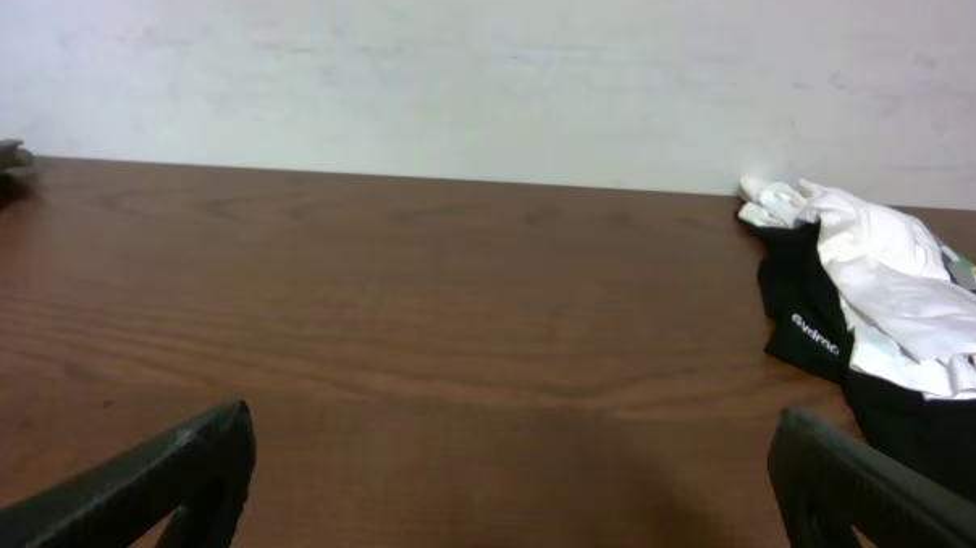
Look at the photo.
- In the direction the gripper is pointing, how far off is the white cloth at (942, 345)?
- Looks like 216 mm.
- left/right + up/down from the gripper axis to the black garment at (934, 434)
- Go 245 mm right and 149 mm down.
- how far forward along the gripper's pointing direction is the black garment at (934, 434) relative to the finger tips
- Approximately 162 mm.
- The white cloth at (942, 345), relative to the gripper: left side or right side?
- right
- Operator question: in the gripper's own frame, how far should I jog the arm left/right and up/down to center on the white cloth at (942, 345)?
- Move the gripper 282 mm right and 125 mm down.
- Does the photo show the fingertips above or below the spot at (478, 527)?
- The fingertips appear above the spot at (478, 527) in the photo.
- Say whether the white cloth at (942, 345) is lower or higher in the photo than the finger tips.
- In the photo, the white cloth at (942, 345) appears higher than the finger tips.
